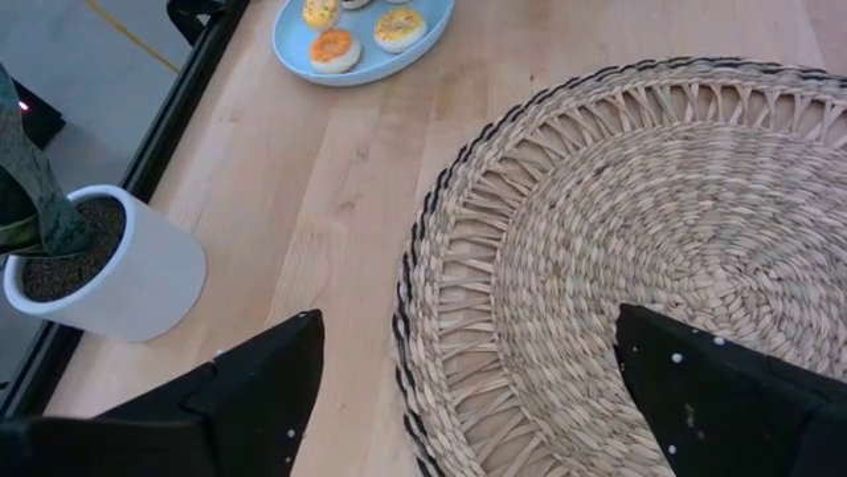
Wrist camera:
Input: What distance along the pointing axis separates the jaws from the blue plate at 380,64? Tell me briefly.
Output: Roughly 30.7 centimetres.
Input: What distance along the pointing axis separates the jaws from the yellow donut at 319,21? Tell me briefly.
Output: Roughly 36.5 centimetres.
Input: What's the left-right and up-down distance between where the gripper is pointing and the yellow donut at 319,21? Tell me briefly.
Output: Slide 11.6 centimetres to the left and 11.6 centimetres up.
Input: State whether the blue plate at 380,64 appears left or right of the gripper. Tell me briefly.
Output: It's left for the blue plate at 380,64.
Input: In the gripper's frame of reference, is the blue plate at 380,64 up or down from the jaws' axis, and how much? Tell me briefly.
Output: You need 7.5 centimetres up.
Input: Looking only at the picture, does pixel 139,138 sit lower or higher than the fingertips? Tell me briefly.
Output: Pixel 139,138 is higher in the picture.
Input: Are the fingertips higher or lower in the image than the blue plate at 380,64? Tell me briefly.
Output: The fingertips are lower in the image.
